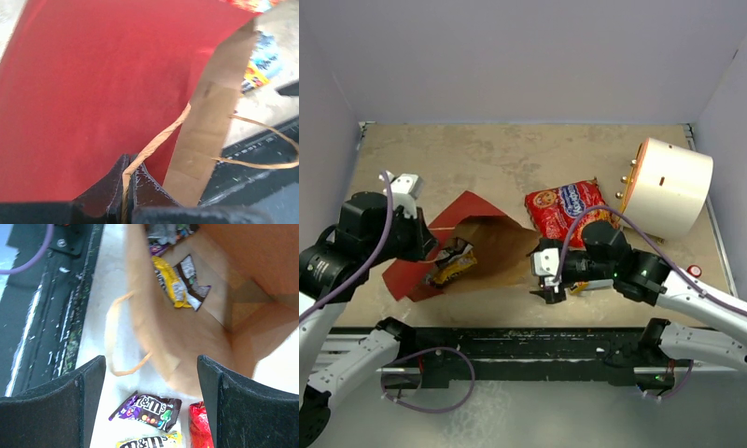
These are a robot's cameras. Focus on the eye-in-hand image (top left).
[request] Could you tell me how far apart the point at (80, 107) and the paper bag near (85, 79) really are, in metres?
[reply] 0.024 metres
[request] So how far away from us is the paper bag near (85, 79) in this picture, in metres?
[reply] 0.196 metres
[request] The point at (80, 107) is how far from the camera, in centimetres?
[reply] 19.0 centimetres
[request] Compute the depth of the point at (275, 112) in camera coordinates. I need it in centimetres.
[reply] 52.4 centimetres
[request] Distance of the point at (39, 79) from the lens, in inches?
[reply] 7.9 inches
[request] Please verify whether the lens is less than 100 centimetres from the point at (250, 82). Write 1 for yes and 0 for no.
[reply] 1
